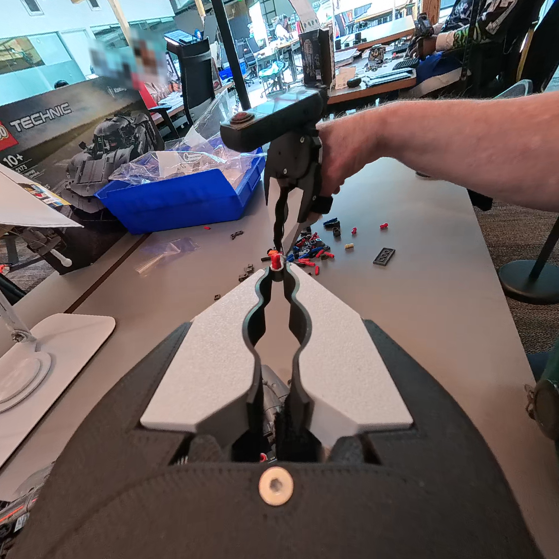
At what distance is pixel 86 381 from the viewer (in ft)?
1.045

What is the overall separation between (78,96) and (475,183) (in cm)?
68.7

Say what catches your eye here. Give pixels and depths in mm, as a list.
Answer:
- booklet stand [23,369]: 347 mm
- red pin [275,261]: 137 mm
- set box [69,136]: 527 mm
- blue bin [178,196]: 516 mm

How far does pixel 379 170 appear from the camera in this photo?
0.543 meters

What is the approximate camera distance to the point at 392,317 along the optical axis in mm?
281

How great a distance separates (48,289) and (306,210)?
515mm

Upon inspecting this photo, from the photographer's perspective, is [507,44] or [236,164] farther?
[507,44]

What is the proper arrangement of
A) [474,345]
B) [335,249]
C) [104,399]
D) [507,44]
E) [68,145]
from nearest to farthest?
[104,399] < [474,345] < [335,249] < [68,145] < [507,44]

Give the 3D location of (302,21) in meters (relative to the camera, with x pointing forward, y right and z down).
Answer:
(1.778, 0.145, -1.555)

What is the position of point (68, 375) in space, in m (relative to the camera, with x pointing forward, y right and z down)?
(0.328, -0.258, 0.120)

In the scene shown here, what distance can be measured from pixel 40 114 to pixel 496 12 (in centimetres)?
179.2

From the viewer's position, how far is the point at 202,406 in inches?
2.55

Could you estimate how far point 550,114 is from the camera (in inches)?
10.08

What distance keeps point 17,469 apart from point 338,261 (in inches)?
16.20

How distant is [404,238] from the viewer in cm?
37.0

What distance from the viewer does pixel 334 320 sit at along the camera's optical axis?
9.4cm

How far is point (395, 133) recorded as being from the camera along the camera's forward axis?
31.9 centimetres

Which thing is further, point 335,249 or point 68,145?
point 68,145
